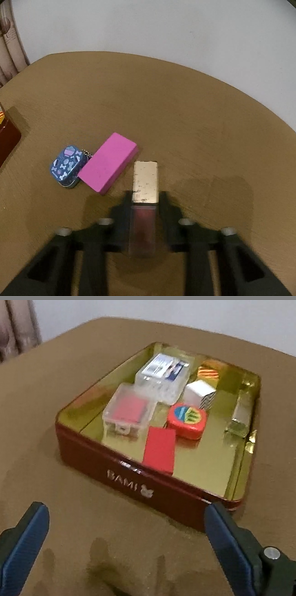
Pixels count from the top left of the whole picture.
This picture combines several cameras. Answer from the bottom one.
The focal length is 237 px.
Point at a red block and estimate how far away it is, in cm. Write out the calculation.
Pixel: (159, 449)
Edges: (145, 447), (174, 452)
Span in the image = √((174 − 145)² + (452 − 447)²) = 29 px
Actual span ≈ 2.9 cm
Distance from the camera = focal length × actual span / span in the image = 237 × 2.9 / 29 = 23.7 cm
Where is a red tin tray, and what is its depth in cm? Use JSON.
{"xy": [129, 485], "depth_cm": 19.3}
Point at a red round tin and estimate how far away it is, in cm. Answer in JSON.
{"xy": [185, 418], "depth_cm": 26.0}
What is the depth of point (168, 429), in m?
0.25
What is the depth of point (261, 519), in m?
0.19
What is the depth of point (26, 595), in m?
0.15
